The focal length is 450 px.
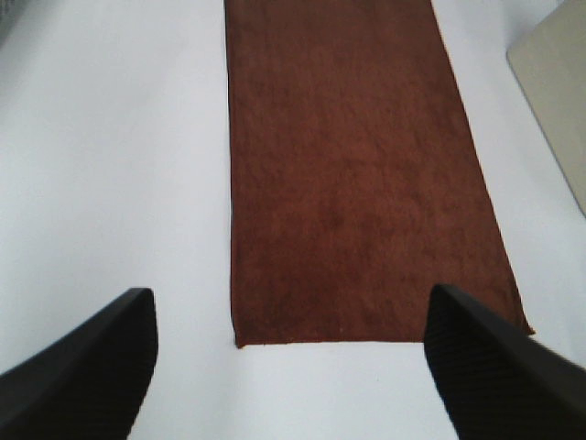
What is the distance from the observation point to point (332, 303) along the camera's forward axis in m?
0.38

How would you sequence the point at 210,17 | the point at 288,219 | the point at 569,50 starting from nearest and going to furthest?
the point at 288,219 → the point at 210,17 → the point at 569,50

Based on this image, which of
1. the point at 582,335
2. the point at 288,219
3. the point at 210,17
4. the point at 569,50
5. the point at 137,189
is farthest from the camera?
the point at 569,50

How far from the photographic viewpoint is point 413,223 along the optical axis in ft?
1.54

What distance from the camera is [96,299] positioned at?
0.30m

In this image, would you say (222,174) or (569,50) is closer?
(222,174)

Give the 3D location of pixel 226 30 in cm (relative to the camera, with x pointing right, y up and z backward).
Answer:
(-6.5, 16.9, -45.5)

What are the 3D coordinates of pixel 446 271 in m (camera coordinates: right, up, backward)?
(0.158, -0.073, -0.464)

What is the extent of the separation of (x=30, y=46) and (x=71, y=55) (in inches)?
1.12

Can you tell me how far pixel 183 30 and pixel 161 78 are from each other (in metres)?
0.07

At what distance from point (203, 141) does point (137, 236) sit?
10.4 centimetres

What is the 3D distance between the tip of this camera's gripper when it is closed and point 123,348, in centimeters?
4.3

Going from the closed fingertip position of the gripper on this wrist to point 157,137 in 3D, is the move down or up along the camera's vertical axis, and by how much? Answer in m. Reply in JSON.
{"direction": "up", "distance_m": 0.083}

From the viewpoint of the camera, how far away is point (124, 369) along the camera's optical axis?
9.9 cm

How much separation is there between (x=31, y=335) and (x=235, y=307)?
131 mm

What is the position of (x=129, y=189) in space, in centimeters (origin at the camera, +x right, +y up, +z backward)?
(-12.0, 0.8, -33.7)

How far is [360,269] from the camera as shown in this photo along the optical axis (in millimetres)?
411

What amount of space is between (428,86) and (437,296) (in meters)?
0.52

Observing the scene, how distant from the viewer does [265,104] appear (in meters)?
0.44

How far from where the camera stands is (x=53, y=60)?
353 mm

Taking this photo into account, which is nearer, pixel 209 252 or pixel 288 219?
pixel 209 252

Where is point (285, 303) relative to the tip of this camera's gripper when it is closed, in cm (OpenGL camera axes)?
(-0.5, -5.1, -23.9)

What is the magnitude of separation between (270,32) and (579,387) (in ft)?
1.54

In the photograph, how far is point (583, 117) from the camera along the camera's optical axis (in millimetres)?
631

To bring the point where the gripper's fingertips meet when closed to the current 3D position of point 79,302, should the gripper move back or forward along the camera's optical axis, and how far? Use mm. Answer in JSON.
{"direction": "forward", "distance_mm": 169}

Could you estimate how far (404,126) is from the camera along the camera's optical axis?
528mm

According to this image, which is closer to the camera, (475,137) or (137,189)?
(137,189)
